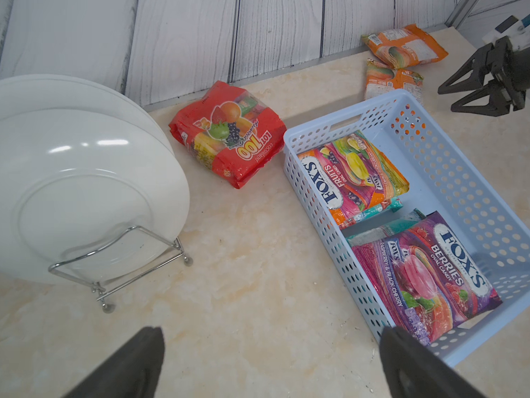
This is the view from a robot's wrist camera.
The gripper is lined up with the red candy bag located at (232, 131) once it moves 5.3 centimetres left and 0.5 centimetres up.
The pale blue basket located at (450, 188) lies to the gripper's right.
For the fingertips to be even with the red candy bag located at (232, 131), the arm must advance 33.0 centimetres.
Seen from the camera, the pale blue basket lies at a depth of 39.6 centimetres.
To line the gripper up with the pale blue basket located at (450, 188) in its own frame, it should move 31.0 centimetres right and 7.6 centimetres down.
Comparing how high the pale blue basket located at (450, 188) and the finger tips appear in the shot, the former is higher.
